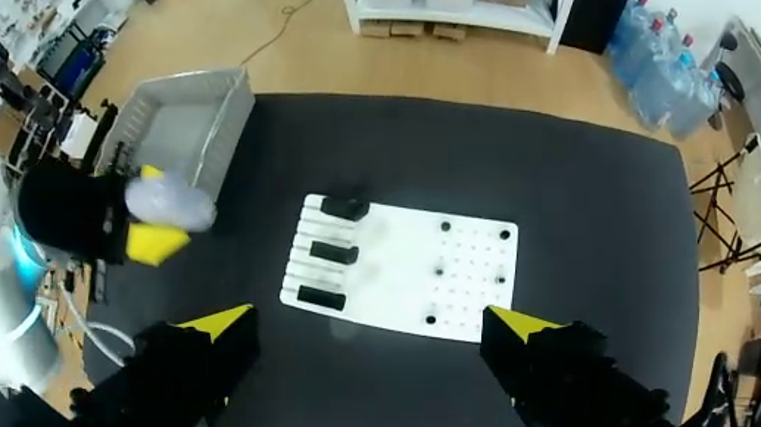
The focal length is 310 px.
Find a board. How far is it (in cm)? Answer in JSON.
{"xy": [467, 258], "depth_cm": 37.9}
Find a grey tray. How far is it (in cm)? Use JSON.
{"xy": [192, 124], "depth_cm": 53.9}
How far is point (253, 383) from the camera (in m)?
0.352
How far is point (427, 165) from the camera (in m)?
0.442
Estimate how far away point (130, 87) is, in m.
1.875
